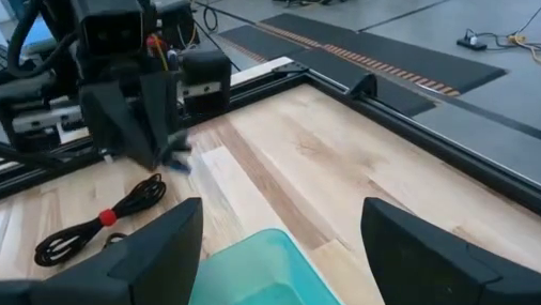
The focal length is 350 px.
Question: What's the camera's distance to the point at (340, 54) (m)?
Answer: 3.142 m, roughly.

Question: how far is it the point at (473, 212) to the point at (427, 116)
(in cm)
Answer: About 187.1 cm, straight-line.

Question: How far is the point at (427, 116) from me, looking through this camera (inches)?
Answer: Somewhere near 82.6 in.

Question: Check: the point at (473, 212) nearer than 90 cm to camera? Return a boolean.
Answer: true

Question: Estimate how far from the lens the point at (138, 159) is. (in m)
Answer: About 0.247 m from the camera.

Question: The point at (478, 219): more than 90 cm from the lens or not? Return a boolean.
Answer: false

